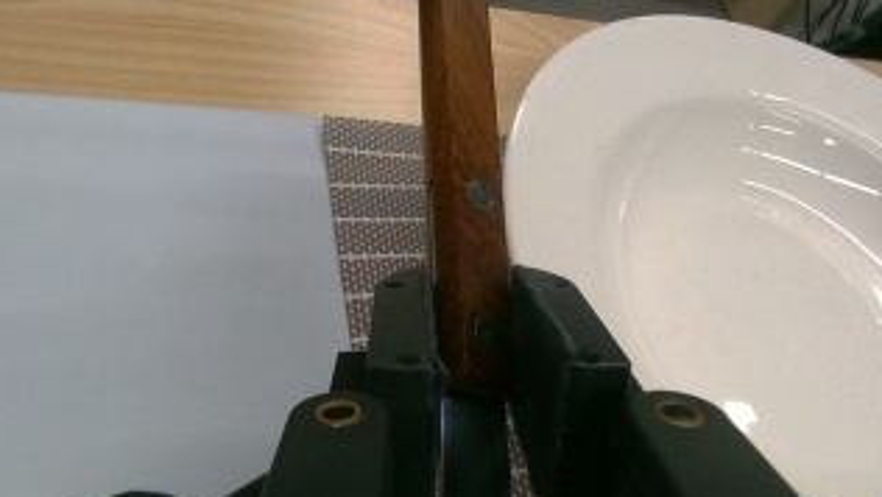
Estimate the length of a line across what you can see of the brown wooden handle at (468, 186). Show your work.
Real span ≈ 1.3 cm
Endpoints: (427, 189), (499, 184)
Span in the image = √((499 − 427)² + (189 − 184)²) = 72 px
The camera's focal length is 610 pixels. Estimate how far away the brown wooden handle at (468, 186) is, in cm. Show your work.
Depth = focal length × real span / span in the image = 610 × 1.3 / 72 = 11.0 cm
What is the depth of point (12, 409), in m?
0.131
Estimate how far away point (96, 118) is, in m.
0.172
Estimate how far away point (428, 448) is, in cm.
7.7
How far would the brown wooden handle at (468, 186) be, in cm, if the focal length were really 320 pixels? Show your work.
Depth = focal length × real span / span in the image = 320 × 1.3 / 72 = 5.8 cm
